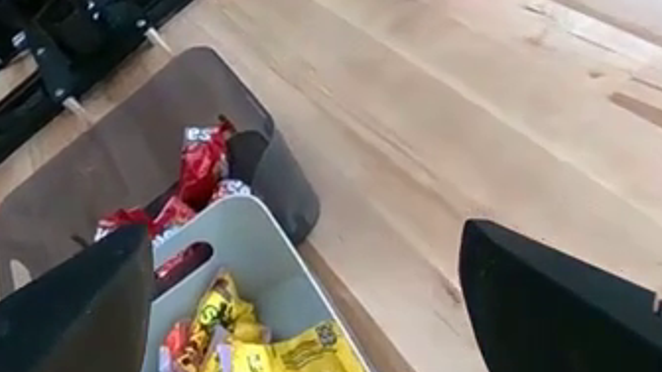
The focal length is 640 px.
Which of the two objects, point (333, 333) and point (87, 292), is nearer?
point (87, 292)

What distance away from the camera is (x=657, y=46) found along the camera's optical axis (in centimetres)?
37.9

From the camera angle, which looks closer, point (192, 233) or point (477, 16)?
point (192, 233)

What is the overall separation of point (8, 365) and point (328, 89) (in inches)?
16.77

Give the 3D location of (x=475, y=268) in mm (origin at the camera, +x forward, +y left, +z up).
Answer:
(104, -22, -13)

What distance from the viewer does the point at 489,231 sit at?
10.3 cm

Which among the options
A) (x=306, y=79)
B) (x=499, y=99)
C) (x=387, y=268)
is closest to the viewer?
(x=387, y=268)

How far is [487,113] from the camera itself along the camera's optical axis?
1.320ft

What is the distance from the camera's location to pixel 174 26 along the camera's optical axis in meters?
0.620

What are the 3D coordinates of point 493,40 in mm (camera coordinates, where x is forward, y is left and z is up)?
(432, -106, 97)

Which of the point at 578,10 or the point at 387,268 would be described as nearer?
the point at 387,268

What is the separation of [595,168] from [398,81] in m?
0.146

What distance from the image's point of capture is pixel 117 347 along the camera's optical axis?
0.279 feet

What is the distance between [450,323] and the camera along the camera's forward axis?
33.9 cm

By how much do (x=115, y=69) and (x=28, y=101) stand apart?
96 millimetres

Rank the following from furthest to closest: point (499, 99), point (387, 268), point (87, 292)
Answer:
point (499, 99) → point (387, 268) → point (87, 292)

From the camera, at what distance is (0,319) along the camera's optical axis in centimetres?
6.7

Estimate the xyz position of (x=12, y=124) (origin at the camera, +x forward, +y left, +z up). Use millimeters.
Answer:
(605, 320, 61)

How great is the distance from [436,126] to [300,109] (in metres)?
0.110

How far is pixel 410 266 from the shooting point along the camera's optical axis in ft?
1.204

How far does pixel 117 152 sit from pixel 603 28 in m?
0.331

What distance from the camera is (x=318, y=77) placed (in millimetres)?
487

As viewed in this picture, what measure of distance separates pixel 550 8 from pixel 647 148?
126mm
